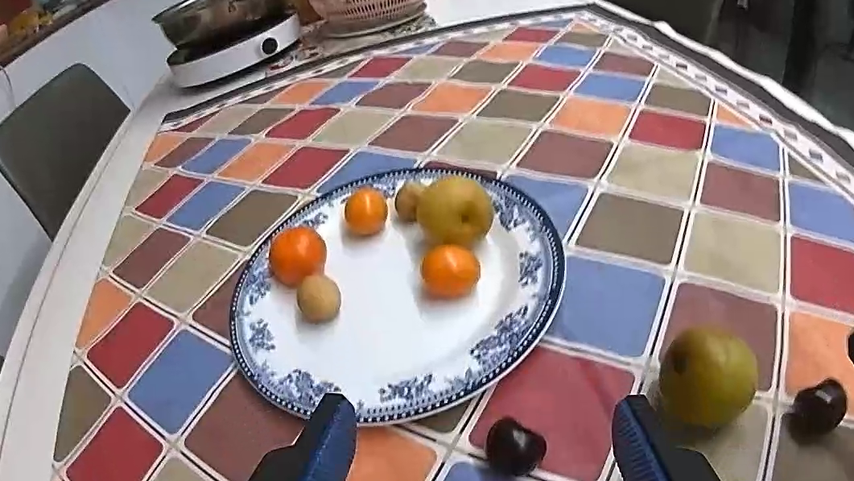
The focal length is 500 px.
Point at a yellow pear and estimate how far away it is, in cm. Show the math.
Pixel: (454, 210)
Endpoints: (416, 219), (493, 207)
Apparent span = sqrt((493 - 416)^2 + (219 - 207)^2) = 78 px
True span: about 4.9 cm
Depth = focal length * true span / apparent span = 500 * 4.9 / 78 = 31.4 cm
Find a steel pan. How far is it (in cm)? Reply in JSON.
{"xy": [232, 26], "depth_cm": 63.8}
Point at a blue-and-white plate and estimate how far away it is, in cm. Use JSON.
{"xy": [408, 383], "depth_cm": 25.1}
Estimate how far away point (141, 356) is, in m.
0.292
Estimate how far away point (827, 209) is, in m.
0.326
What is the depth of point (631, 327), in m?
0.271
